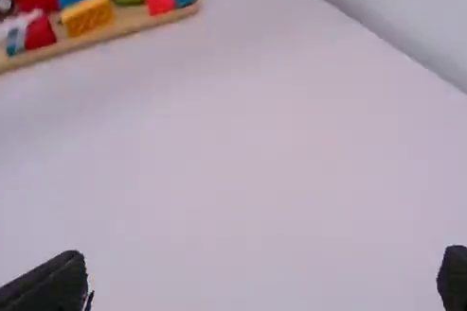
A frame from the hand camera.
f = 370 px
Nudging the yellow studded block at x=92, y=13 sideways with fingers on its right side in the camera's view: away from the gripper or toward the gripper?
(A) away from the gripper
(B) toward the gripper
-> (A) away from the gripper
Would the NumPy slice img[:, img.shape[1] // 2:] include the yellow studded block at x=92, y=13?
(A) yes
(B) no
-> (B) no
